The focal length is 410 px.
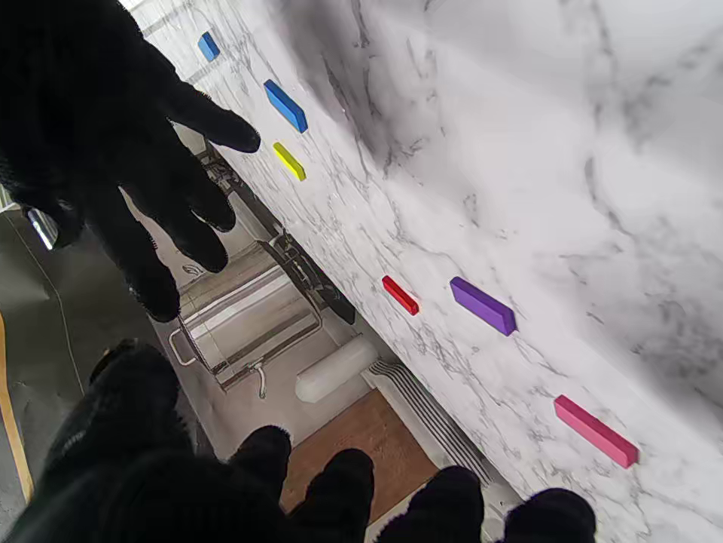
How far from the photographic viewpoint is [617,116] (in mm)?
116

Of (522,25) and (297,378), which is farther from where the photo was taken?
(297,378)

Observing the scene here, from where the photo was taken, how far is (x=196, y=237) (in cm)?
22.6

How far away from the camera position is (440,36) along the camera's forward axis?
14.6cm

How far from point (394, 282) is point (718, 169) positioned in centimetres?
30.8

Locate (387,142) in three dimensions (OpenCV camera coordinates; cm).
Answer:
(1.3, -6.9, 22.9)

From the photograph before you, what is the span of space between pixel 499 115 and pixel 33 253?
1122 mm

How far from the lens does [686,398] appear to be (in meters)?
0.167

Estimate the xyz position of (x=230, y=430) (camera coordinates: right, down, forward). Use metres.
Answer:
(-0.233, 0.283, 0.698)

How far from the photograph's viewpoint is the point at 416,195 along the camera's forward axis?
0.242m

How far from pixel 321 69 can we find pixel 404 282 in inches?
7.83

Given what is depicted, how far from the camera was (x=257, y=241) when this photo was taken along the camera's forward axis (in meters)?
0.914

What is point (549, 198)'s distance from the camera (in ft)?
0.513

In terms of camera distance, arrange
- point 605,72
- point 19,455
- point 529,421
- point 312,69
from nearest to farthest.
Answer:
1. point 605,72
2. point 312,69
3. point 529,421
4. point 19,455

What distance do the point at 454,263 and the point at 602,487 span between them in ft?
0.642

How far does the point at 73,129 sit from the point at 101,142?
0.043 feet

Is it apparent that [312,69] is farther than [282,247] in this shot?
No

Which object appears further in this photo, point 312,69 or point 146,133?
point 312,69

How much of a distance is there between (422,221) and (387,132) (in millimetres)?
61

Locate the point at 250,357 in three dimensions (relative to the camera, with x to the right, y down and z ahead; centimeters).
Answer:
(-21.5, 16.5, 76.6)

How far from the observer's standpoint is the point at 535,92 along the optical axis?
0.131m

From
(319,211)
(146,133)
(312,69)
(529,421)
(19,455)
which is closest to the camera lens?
(146,133)

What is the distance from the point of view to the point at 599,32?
0.105 metres
